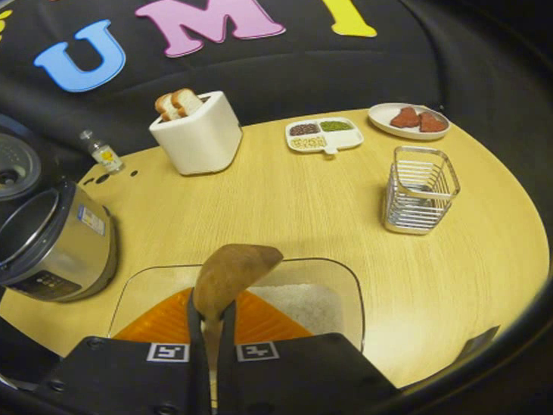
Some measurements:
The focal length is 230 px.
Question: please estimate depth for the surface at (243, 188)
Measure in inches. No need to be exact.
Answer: Approx. 16 inches.

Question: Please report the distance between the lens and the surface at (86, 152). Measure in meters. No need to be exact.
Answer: Approx. 0.66 meters.

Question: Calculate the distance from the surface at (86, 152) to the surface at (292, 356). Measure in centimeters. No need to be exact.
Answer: Approx. 102 centimeters.

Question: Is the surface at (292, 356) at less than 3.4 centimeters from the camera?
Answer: No.

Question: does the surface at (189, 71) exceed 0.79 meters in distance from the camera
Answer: No.

